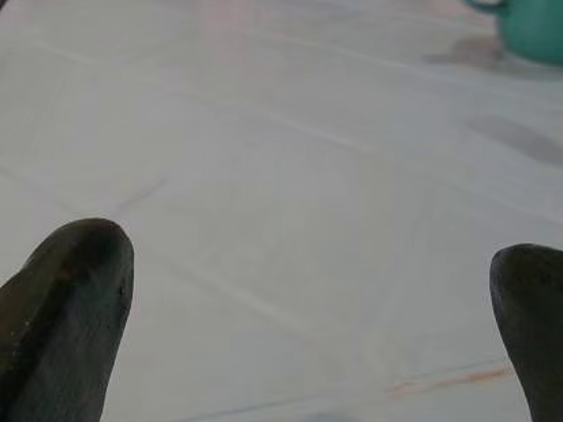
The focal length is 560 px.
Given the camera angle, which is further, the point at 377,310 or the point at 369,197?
the point at 369,197

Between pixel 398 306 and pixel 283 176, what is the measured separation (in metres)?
0.086

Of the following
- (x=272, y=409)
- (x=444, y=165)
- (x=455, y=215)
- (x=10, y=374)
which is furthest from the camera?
(x=444, y=165)

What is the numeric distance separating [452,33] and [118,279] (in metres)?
0.367

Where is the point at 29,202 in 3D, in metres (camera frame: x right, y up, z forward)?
(-0.102, 0.003, 0.226)

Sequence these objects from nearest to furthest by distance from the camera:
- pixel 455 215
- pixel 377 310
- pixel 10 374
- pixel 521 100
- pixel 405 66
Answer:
pixel 10 374
pixel 377 310
pixel 455 215
pixel 521 100
pixel 405 66

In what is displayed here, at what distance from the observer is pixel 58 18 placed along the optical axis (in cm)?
44.7

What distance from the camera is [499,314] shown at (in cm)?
9.9

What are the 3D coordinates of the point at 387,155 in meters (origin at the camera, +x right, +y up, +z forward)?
(0.049, 0.026, 0.256)

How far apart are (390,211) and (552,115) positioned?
0.424 ft

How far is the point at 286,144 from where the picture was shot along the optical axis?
0.870 feet

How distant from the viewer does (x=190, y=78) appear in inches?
13.13

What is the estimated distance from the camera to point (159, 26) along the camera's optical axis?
42.0 centimetres

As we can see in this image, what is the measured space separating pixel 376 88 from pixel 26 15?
1.004 ft

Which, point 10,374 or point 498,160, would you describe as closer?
point 10,374

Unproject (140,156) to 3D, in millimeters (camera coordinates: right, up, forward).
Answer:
(-65, 25, 256)

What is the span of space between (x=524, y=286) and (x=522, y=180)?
0.165 metres

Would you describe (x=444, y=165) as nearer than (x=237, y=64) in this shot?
Yes

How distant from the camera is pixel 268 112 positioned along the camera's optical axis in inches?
11.58

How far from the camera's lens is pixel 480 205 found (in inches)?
8.79

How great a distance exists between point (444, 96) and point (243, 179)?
0.137 m

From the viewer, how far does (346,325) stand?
17.1 cm

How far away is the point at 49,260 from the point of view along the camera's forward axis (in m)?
0.080
